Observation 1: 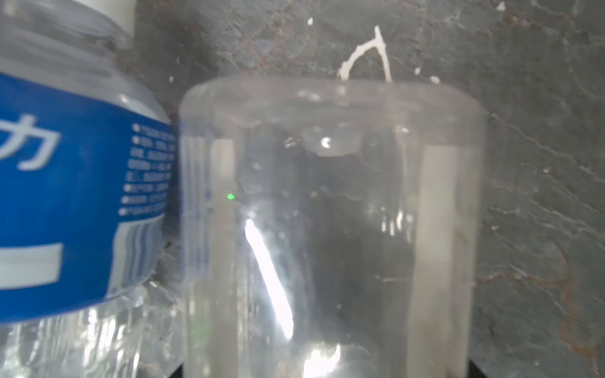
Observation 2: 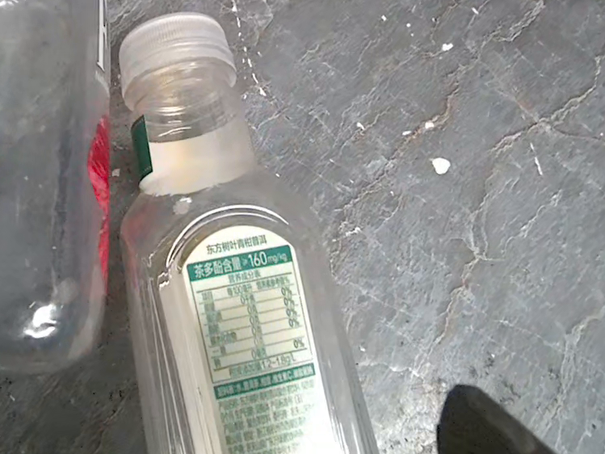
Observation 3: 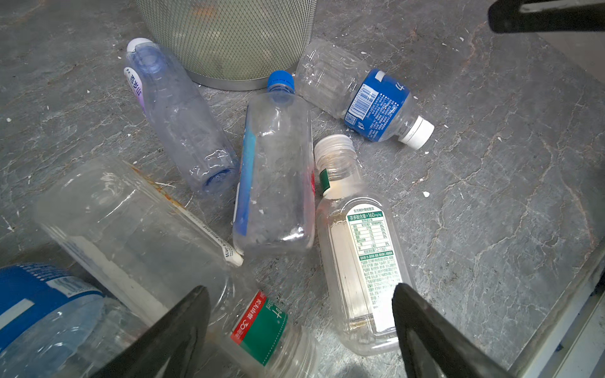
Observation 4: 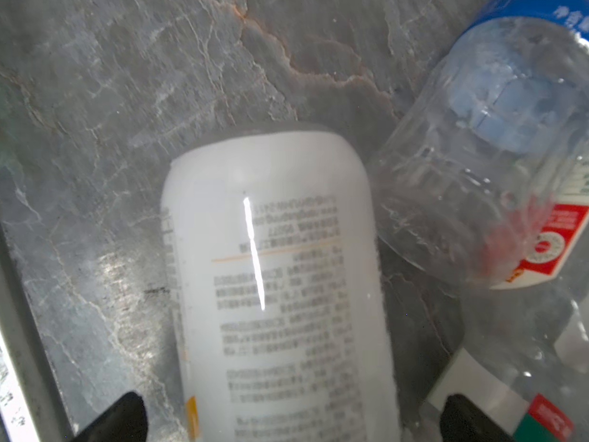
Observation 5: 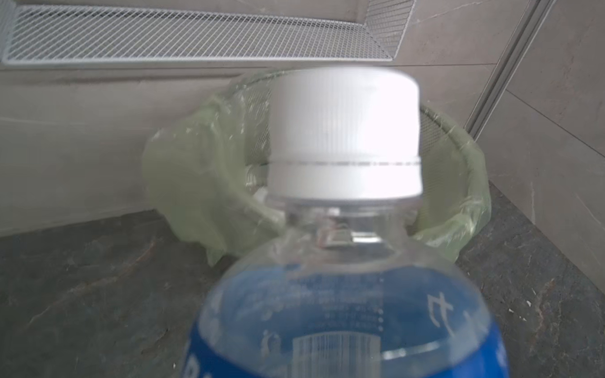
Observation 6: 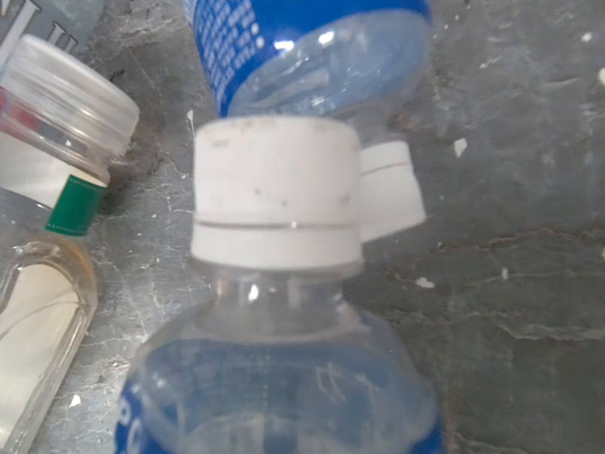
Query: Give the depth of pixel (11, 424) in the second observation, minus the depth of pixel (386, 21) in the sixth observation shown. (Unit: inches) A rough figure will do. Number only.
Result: 4
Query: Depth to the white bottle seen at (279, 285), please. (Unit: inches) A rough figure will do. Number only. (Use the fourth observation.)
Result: 3
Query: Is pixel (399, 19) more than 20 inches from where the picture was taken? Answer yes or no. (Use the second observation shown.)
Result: No.
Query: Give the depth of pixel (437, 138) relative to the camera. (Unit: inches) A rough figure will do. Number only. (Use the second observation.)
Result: 10
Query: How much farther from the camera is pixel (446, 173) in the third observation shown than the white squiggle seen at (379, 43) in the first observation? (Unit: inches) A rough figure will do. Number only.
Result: 6
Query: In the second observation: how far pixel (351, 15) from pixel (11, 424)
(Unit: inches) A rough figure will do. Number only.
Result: 8
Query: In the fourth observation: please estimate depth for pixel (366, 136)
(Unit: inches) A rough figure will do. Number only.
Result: 6
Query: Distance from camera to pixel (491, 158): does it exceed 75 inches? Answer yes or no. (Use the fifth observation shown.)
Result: No.
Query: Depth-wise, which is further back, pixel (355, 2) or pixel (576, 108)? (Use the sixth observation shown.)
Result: pixel (576, 108)
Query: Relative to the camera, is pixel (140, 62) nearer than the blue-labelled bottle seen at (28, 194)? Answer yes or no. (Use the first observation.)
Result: No.
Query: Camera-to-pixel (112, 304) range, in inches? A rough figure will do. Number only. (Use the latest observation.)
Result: 5
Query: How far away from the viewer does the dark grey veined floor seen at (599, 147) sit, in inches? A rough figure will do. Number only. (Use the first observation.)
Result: 4
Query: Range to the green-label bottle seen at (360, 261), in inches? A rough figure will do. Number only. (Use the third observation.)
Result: 6
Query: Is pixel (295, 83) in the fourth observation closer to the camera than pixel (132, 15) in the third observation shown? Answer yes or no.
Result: Yes.
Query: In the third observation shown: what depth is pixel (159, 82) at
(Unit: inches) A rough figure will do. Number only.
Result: 8
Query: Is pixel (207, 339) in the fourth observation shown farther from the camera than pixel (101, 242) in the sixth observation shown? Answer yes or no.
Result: No.
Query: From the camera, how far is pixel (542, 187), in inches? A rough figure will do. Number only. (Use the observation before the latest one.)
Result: 26
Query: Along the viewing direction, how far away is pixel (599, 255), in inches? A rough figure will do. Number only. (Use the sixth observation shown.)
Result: 5
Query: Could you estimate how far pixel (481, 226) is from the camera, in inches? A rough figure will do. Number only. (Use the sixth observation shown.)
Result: 5
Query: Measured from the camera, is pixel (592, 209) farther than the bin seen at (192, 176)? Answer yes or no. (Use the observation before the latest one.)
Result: Yes.
